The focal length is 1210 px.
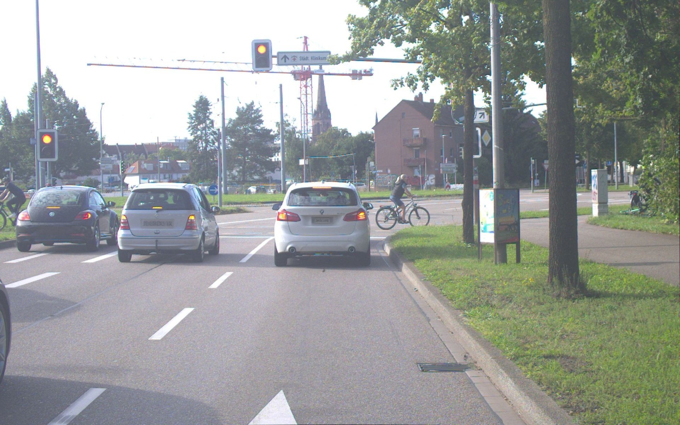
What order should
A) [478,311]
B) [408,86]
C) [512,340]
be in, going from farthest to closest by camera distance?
1. [408,86]
2. [478,311]
3. [512,340]

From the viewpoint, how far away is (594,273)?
55.4ft

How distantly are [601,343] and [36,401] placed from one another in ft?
16.3

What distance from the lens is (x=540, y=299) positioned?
542 inches

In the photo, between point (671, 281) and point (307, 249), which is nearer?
point (671, 281)

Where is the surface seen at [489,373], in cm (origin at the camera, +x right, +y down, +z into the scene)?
(127, 138, 1014)

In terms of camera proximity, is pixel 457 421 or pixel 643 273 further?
pixel 643 273

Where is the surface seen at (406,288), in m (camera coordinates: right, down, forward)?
(1.03, 1.19, 18.11)

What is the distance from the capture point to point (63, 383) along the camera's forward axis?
372 inches

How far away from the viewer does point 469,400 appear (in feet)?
29.2

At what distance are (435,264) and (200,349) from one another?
918cm

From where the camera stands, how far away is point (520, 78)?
22683mm

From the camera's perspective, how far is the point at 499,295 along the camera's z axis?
14.7m

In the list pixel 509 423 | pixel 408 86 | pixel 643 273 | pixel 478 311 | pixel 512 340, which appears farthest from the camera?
pixel 408 86

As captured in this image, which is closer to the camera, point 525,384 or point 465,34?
point 525,384

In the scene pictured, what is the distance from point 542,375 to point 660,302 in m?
4.94

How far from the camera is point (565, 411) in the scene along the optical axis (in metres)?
7.63

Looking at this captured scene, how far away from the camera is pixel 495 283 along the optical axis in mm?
16243

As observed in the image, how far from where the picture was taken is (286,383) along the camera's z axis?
952cm

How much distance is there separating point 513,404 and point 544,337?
241 centimetres

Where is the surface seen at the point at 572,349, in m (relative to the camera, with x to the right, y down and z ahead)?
(2.01, 1.20, 10.35)

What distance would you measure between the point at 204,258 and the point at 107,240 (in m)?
4.69

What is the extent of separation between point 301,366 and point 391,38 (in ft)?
52.5
